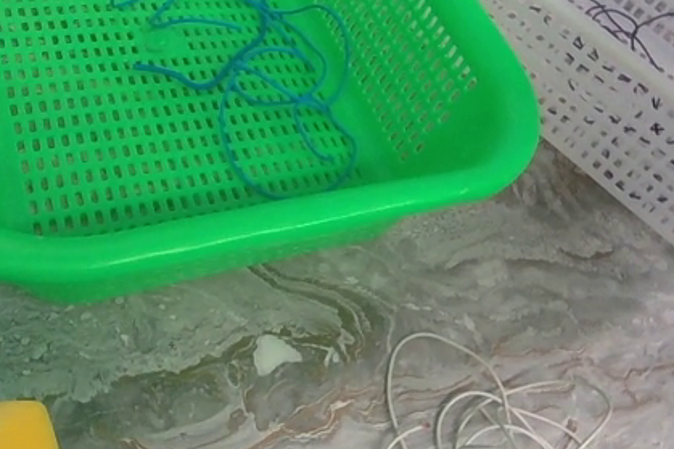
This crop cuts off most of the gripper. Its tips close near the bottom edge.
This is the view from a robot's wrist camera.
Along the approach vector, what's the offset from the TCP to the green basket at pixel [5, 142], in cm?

Still 20.9 centimeters.

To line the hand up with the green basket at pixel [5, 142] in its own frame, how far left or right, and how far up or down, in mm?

It's 171 millimeters left and 32 millimeters down in the gripper's frame.

